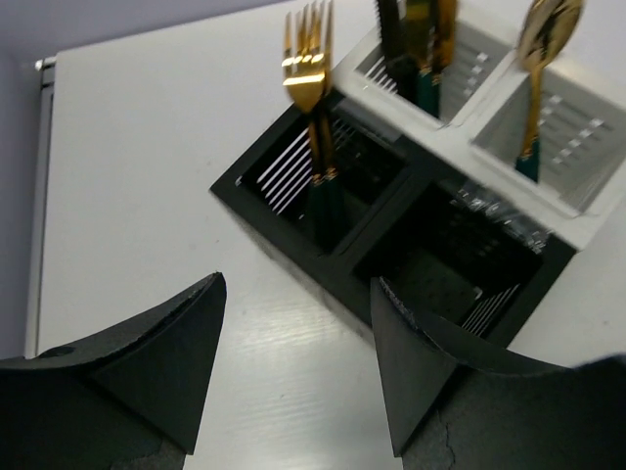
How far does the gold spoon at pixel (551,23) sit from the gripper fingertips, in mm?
210 mm.
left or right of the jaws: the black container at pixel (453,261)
Right.
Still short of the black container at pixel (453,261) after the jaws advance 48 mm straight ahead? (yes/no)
Yes.
